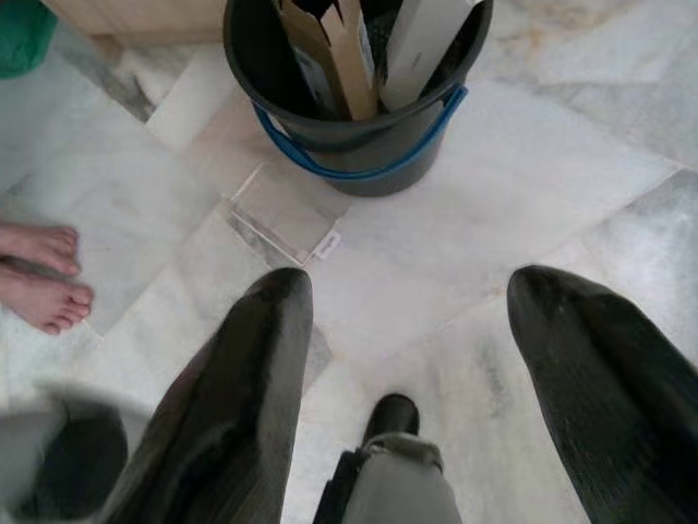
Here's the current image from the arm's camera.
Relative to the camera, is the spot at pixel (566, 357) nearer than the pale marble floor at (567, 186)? yep
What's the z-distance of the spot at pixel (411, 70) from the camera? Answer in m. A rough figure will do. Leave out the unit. 0.58
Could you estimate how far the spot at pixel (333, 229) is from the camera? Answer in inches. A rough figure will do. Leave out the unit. 28
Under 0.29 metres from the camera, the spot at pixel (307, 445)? nope
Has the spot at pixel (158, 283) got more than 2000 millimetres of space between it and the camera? nope
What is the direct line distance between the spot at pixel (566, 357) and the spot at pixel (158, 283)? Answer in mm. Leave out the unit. 761
